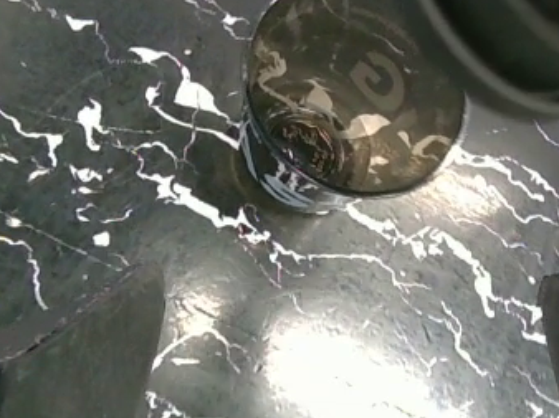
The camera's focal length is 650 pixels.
[request] What's the along-axis gap between the gripper tips and the glossy lidless cup, in cm? Tell me briefly.
[reply] Close to 17.1 centimeters.
[request] lateral offset of the glossy lidless cup from the end effector's fingertips. (Unit: cm) Answer in a sentence.
[reply] It comes to 0.5 centimeters to the left.
